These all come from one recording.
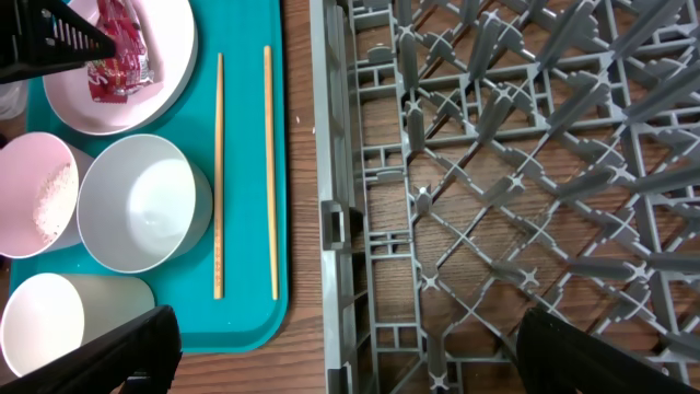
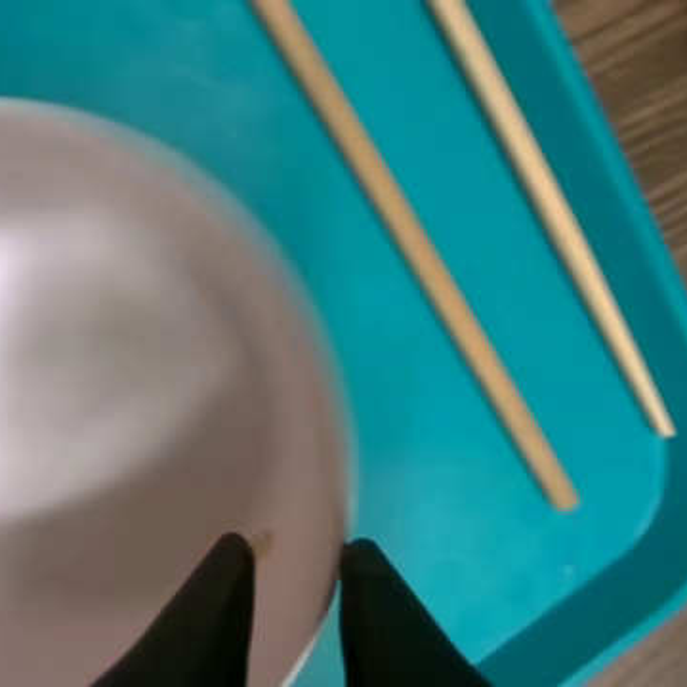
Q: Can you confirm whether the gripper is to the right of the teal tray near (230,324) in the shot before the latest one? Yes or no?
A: yes
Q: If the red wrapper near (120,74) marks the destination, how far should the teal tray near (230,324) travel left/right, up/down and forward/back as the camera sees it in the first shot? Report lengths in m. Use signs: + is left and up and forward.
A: (0.117, 0.234, 0.027)
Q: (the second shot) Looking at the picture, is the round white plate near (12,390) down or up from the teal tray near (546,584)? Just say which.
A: up
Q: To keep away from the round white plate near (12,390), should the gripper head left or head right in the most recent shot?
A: right
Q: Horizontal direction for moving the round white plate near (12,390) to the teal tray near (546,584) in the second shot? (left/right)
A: right
